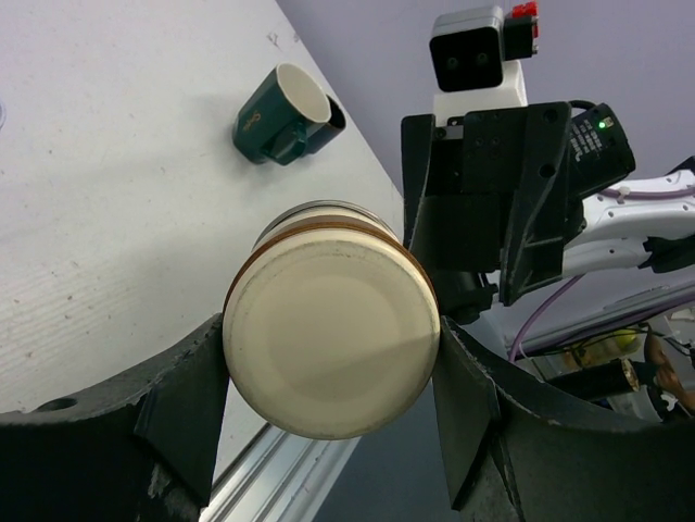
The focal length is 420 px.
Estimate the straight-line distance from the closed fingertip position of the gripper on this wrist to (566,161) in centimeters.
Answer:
18.7

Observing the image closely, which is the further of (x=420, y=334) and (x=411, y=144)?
(x=411, y=144)

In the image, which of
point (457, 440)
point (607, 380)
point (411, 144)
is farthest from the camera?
point (607, 380)

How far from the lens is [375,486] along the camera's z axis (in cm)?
46.7

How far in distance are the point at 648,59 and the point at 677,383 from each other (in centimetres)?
56.8

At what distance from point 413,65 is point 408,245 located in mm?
658

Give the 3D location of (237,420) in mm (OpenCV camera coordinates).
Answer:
(-105, 140, 379)

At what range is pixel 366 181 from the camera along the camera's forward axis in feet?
2.465

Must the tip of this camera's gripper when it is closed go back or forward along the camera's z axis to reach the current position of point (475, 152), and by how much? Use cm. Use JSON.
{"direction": "forward", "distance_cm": 11.7}

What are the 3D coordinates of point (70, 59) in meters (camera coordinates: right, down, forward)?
(-0.281, -0.202, 0.413)

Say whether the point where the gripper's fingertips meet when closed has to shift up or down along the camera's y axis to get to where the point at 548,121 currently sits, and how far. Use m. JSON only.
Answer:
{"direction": "up", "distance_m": 0.106}

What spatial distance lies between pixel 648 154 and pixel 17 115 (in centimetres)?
84.3

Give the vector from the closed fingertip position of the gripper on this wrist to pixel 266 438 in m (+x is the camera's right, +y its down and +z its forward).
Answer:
(-0.074, 0.139, 0.247)

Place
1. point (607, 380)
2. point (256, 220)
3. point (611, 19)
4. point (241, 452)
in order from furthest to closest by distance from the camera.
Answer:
point (607, 380)
point (611, 19)
point (256, 220)
point (241, 452)

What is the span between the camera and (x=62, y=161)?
1.200 ft

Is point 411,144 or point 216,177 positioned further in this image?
point 216,177

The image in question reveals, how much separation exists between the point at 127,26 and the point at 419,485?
650mm

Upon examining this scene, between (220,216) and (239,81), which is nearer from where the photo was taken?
(220,216)

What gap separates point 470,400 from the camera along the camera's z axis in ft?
0.224

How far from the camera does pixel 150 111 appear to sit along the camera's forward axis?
0.460 metres

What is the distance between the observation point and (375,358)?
124 millimetres

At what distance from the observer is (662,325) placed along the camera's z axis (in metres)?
0.760

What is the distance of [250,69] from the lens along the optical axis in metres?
0.636

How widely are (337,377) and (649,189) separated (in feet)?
1.470

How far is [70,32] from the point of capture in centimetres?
42.7

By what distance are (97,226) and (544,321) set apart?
2.628 ft

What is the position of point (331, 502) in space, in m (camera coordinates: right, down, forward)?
(-0.022, 0.236, 0.417)
